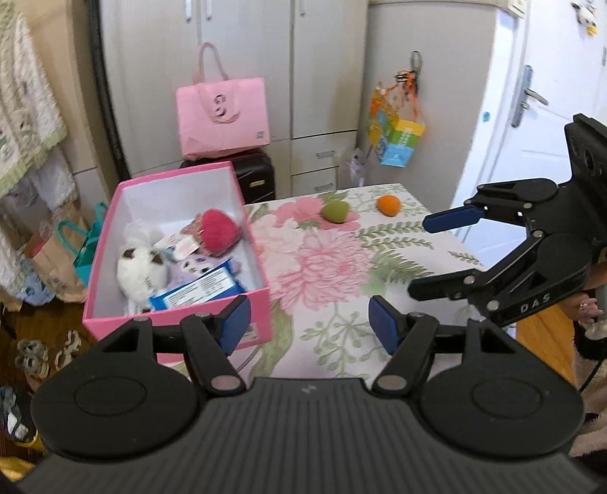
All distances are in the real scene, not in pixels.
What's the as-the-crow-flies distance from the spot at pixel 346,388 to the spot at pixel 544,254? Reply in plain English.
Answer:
Just about 0.156 m.
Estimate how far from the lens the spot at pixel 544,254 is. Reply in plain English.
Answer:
I'd say 0.127 m.
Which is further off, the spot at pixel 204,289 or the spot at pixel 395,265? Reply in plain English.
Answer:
The spot at pixel 395,265 lies farther out.
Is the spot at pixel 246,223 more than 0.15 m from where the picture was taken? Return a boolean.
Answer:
True
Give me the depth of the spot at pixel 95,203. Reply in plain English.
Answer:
That's 1.031 m.
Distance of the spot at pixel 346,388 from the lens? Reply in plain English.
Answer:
Depth: 0.056 m.
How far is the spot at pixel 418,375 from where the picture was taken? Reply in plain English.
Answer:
It's roughly 0.061 m from the lens.
